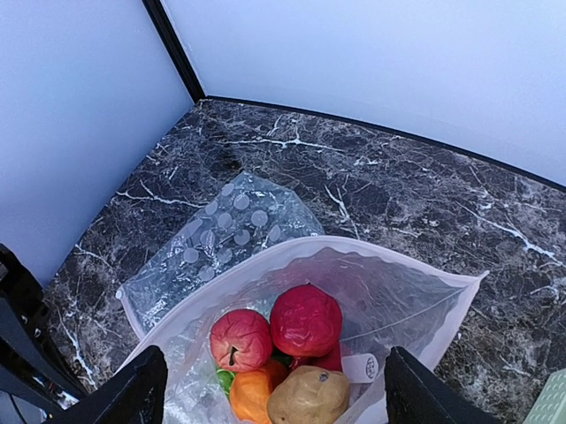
**Question:** What's the depth of the brown potato in this frame? Reply in plain English.
**Answer:** 0.203m, roughly.

**Question:** How far is the brown potato from the tool's pointing line, up or down, in the wrist camera image? Reply in plain English.
**Answer:** Looks like 0.129m down.

**Question:** Estimate how far the brown potato sits to the left or right of the gripper tips. Reply in plain English.
**Answer:** Estimate: 0.029m to the right.

